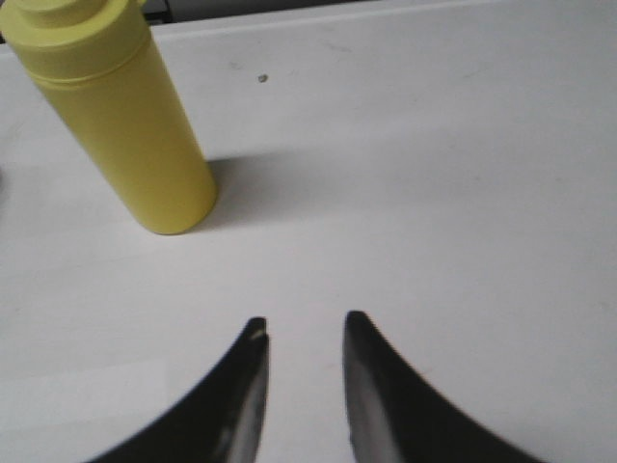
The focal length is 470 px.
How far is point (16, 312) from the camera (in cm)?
31.7
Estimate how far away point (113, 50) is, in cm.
21.4
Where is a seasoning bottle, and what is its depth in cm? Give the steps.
Position in the image: (120, 116)
Endpoints: (71, 132), (166, 69)
Span in pixels = sqrt((166 - 71)^2 + (132 - 69)^2) = 114 px
Physical span ≈ 5.9 cm
Distance = focal length * physical span / span in pixels = 470 * 5.9 / 114 = 24.3 cm
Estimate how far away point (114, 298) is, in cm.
31.7
